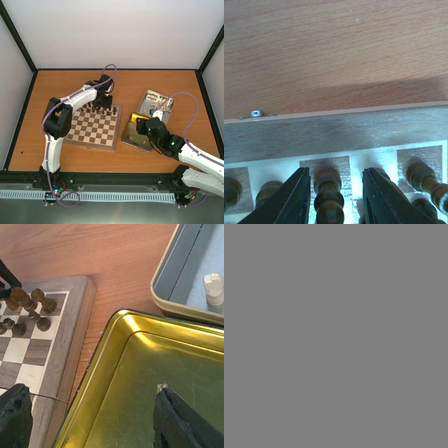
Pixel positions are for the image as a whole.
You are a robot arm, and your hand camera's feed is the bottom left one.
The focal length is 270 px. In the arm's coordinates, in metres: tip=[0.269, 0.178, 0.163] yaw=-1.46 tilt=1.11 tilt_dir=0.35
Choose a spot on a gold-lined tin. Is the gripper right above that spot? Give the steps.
Gold-lined tin: at (213, 370)
Spot straight below the gripper: (177, 440)
Error right in the image ≈ 0.038 m
Error up in the image ≈ 0.053 m
Image right, in the arm's axes = (cos(yaw), sin(yaw)) = (cos(-1.46), sin(-1.46)) = (0.111, -0.994)
Image up, in the arm's axes = (-sin(yaw), cos(yaw)) = (0.994, 0.111)
Move = error right × image right + error up × image up = 0.038 × (0.111, -0.994) + 0.053 × (0.994, 0.111) = (0.057, -0.032) m
Goal = tip + move = (0.269, 0.178) + (0.057, -0.032) = (0.326, 0.146) m
Distance to move = √(0.057² + (-0.032)²) = 0.065 m
Lined up (within 0.02 m)? 0.065 ≥ 0.02, so no
